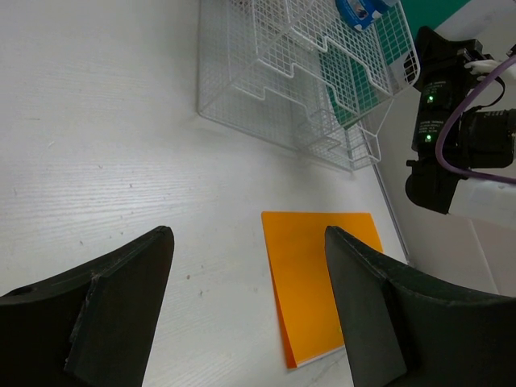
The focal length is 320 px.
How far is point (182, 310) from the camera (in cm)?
38.6
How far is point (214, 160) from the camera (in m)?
0.49
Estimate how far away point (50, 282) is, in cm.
8.1
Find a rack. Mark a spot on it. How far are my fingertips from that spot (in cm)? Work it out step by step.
Where the fingertips would meet: pixel (247, 232), depth ≈ 14.9 cm
Rack: pixel (274, 97), depth ≈ 63.3 cm
Forward = object depth − fingertip depth = 63.3 − 14.9 = 48.4 cm
Right of the fingertips ≈ 3.4 cm
Down from the fingertips ≈ -21.9 cm
Total distance = √(forward² + right² + down²) = √(48.4² + 3.4² + (-21.9)²) = 53.2 cm
